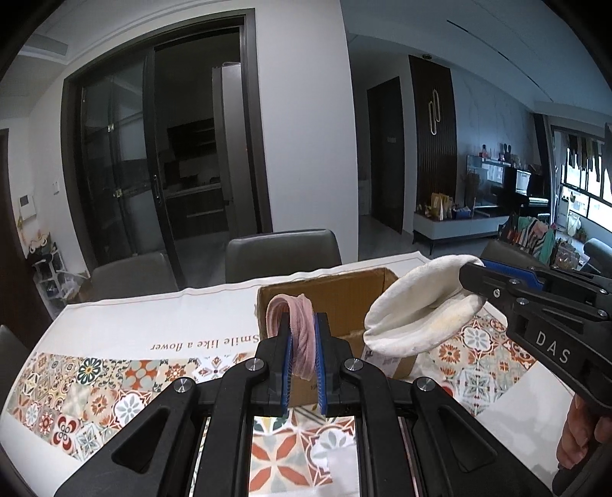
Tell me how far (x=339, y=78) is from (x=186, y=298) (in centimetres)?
147.5

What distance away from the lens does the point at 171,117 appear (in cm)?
258.9

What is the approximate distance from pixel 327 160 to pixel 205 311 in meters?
1.172

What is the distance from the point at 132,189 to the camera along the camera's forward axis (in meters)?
1.276

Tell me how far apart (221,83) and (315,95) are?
68.0 cm

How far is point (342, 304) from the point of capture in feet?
1.391

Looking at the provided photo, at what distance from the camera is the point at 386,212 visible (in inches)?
127.83

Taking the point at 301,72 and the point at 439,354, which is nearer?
the point at 439,354

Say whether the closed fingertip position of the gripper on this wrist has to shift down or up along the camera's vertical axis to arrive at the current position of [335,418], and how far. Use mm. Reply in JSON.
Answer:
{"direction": "down", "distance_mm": 209}

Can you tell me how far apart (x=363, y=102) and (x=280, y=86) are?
2587 mm

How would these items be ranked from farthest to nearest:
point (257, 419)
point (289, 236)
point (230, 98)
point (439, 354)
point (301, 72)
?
point (230, 98)
point (301, 72)
point (289, 236)
point (439, 354)
point (257, 419)

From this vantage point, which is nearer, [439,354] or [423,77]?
[439,354]

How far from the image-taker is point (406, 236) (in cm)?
279.7

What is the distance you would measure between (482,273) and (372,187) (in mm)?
3749

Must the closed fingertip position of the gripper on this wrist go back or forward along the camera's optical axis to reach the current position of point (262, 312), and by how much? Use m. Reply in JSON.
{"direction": "forward", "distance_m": 0.204}

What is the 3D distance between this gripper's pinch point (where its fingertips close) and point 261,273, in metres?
0.619

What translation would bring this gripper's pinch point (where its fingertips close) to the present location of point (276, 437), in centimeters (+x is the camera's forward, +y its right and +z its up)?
(14.5, -3.9, -22.9)

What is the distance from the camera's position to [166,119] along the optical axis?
8.455 feet

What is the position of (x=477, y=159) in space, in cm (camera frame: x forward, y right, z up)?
(225.0, 229.6, 132.2)

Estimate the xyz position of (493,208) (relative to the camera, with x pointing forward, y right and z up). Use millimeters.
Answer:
(2530, 2764, 744)

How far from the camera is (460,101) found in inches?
76.81

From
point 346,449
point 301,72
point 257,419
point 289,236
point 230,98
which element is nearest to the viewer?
point 346,449

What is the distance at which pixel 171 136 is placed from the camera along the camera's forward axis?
2.737 metres

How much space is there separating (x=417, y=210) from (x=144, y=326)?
274.5 centimetres

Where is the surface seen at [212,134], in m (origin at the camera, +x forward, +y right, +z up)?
(2.872, -1.319, 1.819)

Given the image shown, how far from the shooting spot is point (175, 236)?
3.140m

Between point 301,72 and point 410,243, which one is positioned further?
point 410,243
